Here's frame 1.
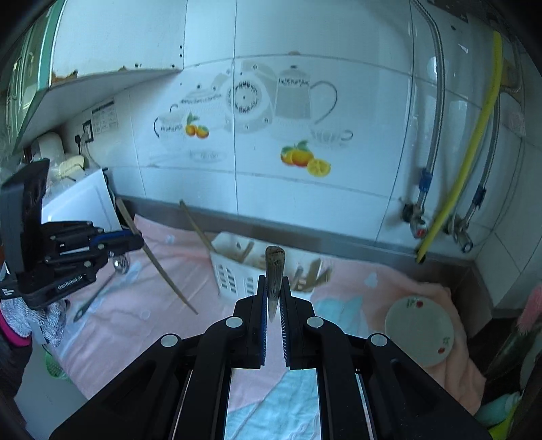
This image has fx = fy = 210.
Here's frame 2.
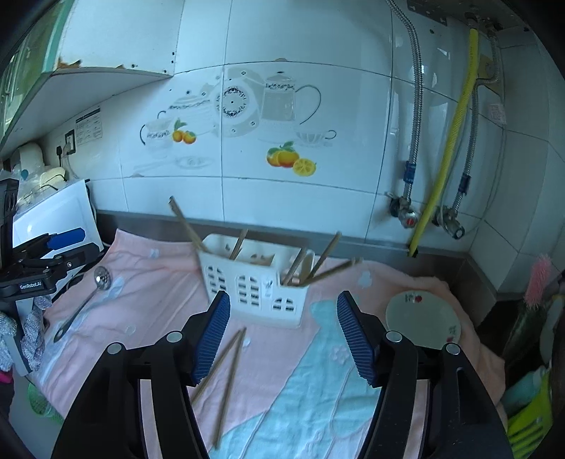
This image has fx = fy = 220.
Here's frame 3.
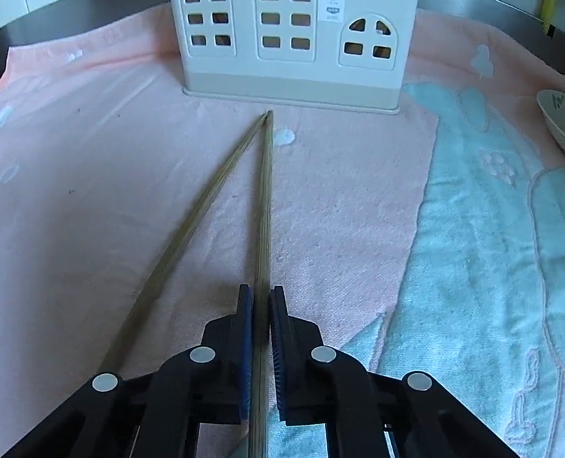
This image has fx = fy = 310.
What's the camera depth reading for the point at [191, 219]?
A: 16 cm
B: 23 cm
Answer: A
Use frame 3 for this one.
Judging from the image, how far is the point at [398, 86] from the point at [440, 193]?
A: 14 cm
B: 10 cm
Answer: B
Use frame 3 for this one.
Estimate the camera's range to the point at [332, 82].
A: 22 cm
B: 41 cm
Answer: A
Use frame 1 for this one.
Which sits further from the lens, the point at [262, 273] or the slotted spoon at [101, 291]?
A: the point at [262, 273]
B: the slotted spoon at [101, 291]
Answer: B
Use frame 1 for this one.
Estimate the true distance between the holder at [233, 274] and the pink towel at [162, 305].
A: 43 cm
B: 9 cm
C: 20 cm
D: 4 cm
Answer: C
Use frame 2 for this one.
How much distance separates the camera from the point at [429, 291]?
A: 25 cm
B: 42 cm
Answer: B
